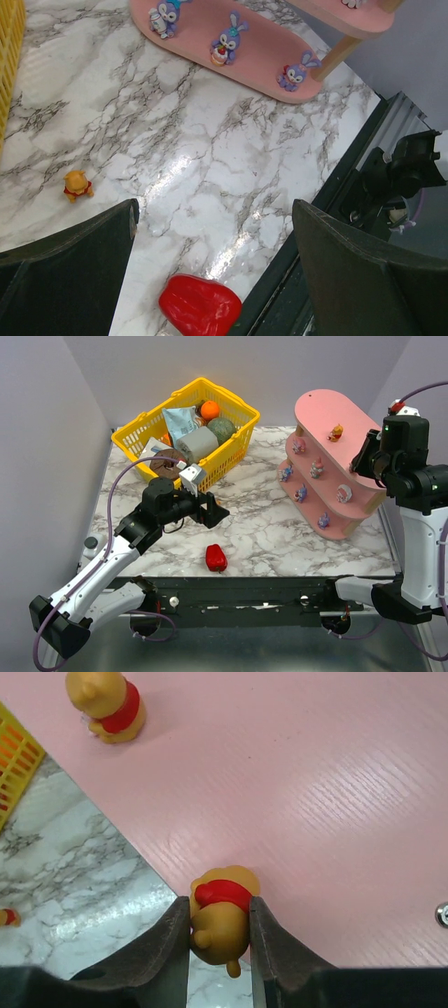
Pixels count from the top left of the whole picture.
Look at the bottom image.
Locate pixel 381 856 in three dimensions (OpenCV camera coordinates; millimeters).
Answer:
(77, 8, 172)

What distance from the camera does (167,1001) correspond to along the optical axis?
8.7 cm

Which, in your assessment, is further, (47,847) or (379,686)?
(47,847)

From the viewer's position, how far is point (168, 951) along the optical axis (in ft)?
0.297

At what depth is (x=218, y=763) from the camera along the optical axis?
0.191m

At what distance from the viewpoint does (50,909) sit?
0.566 metres

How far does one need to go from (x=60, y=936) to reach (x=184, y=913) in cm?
51.3

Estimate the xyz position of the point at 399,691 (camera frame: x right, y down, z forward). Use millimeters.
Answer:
(89, -75, 181)

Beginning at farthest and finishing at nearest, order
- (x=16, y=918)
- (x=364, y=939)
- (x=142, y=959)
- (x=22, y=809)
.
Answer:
(x=22, y=809) → (x=16, y=918) → (x=364, y=939) → (x=142, y=959)

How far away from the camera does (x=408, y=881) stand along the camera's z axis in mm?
168

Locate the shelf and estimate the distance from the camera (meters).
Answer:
(325, 772), 0.181 meters

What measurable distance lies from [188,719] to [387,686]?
0.104 metres

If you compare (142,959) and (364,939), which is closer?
(142,959)

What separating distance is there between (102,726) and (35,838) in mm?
479

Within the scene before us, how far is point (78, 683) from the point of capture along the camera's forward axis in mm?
160

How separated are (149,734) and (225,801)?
57 mm

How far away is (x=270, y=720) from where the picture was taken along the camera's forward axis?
0.189 metres

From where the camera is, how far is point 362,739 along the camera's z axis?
0.592 ft
